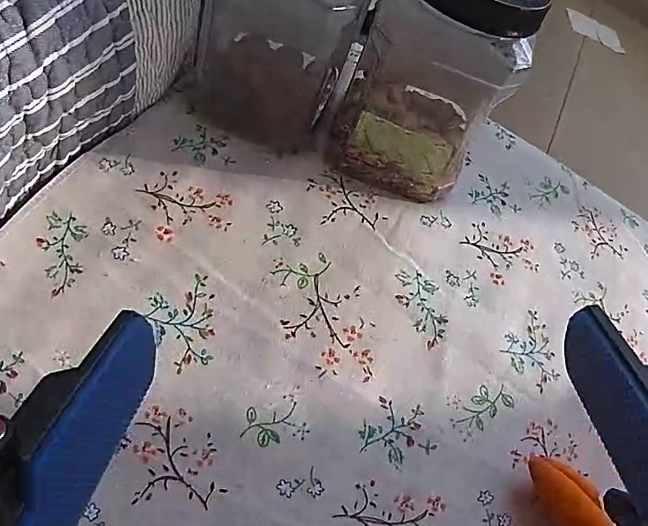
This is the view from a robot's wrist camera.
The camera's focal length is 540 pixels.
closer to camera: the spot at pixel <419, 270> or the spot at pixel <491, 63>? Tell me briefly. The spot at pixel <491, 63> is nearer.
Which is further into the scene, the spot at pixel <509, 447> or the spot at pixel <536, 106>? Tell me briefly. I'd go with the spot at pixel <536, 106>.
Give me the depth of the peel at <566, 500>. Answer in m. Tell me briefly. About 0.264 m.
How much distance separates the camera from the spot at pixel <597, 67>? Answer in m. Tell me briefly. It's about 1.096 m away.
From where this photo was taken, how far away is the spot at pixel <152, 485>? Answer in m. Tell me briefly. Roughly 0.238 m.
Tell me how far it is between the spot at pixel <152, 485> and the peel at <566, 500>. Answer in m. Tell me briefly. It's about 0.217 m.
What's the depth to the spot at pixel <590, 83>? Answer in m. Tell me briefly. 1.041 m, roughly.
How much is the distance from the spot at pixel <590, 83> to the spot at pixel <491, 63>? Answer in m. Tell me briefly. My estimate is 0.949 m.
